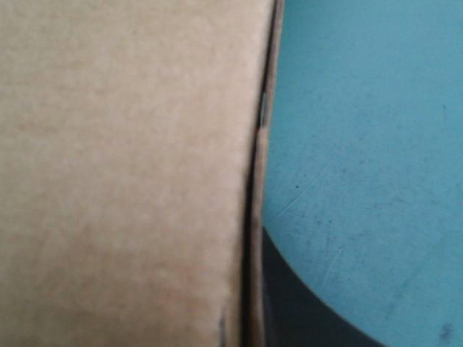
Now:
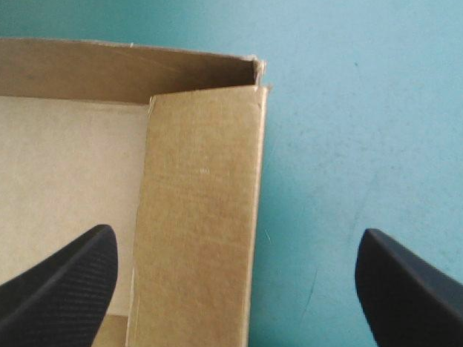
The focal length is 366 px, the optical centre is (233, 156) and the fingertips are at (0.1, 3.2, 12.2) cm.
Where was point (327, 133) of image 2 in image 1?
[393, 171]
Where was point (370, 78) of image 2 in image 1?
[458, 126]
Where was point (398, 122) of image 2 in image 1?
out of view
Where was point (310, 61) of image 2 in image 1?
[392, 89]
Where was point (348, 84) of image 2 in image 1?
[430, 125]
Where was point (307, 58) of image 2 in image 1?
[389, 86]
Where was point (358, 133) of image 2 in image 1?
[431, 182]
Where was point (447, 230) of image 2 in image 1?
out of view
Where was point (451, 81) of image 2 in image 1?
out of view
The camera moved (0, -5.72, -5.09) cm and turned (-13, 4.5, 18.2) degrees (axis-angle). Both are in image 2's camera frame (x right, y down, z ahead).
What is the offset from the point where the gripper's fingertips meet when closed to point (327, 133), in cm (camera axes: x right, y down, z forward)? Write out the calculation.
Match in image 1: (393, 171)
Lens distortion: small
Without the rotation = (393, 171) rotated by (13, -4.5, -18.2) degrees = (348, 43)
Parallax in y = 43 - 133 = -90 px
Pixels from centre = 43 - 156 = -113 px
Depth = (focal length · move down - pixels from centre · move ahead) / parallax = (366 · (-5.72) - (-113) · (-5.09)) / (-90) = (-2093.52 - 575.17) / (-90) = -2668.69 / (-90) = 29.7 cm
Right of the camera = (x - centre x) · depth / focal length = (327 - 233) · 29.7 / 366 = 7.6 cm
Down from the camera = (y - centre y) · depth / focal length = (133 - 156) · 29.7 / 366 = -1.9 cm
From the fingertips = (right, down, depth) - fingertips = (7.6, -1.9, 29.7) - (0.1, 3.2, 12.2) = (7.5, -5.1, 17.5) cm
If I closed now, would that point be between the fingertips? no
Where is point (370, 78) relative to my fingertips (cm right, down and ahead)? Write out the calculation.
Match in image 1: (458, 126)
Lens distortion: small
Without the rotation = (458, 126) rotated by (13, -4.5, -18.2) degrees = (400, -24)
Parallax in y = -24 - 78 = -102 px
Pixels from centre = -24 - 156 = -180 px
Depth = (focal length · move down - pixels from centre · move ahead) / parallax = (366 · (-5.72) - (-180) · (-5.09)) / (-102) = (-2093.52 - 916.2) / (-102) = -3009.72 / (-102) = 29.5 cm
Right of the camera = (x - centre x) · depth / focal length = (370 - 233) · 29.5 / 366 = 11.0 cm
Down from the camera = (y - centre y) · depth / focal length = (78 - 156) · 29.5 / 366 = -6.3 cm
From the fingertips = (right, down, depth) - fingertips = (11.0, -6.3, 29.5) - (0.1, 3.2, 12.2) = (10.9, -9.5, 17.3) cm
If I closed now, would that point be between the fingertips? no
